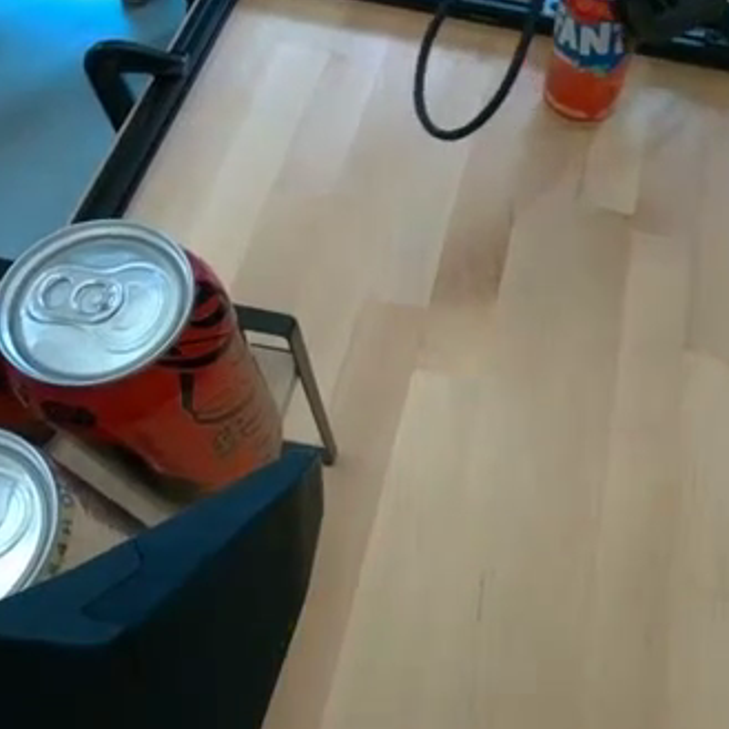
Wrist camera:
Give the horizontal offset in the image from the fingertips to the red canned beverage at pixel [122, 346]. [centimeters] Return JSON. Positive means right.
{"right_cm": -11}
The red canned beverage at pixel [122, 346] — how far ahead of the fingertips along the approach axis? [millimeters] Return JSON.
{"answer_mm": 87}
